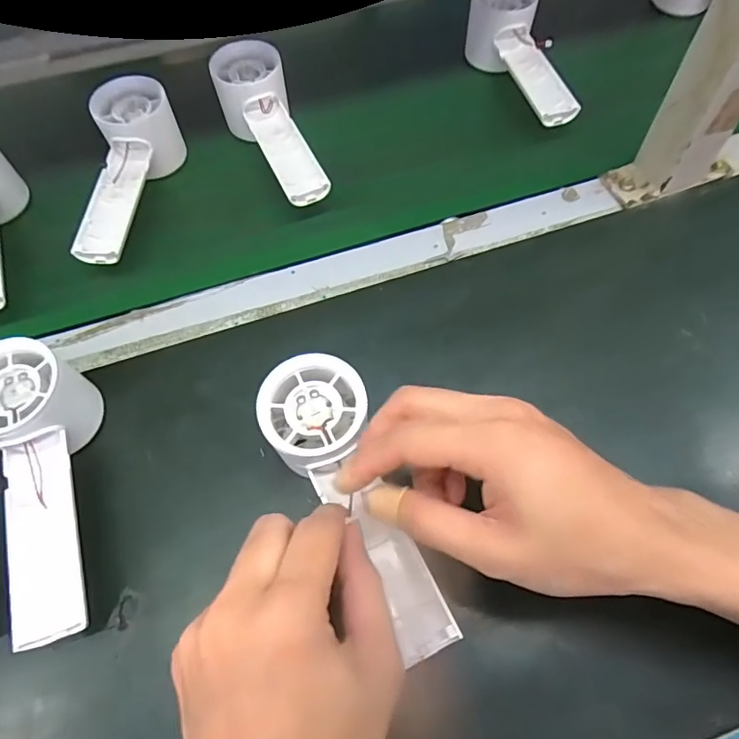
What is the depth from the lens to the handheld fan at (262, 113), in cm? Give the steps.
Edges: (234, 41), (299, 207)
True size parallel to the image plane ≈ 14.3 cm
Size in pixels = √((299 − 234)² + (207 − 41)²) = 178 px
Focal length ≈ 500 px
Depth = focal length × true size / size in pixels = 500 × 14.3 / 178 = 40.2 cm
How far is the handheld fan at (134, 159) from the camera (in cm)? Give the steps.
Edges: (139, 75), (115, 264)
True size parallel to the image plane ≈ 14.6 cm
Size in pixels = √((139 − 115)² + (264 − 75)²) = 191 px
Depth = focal length × true size / size in pixels = 500 × 14.6 / 191 = 38.2 cm
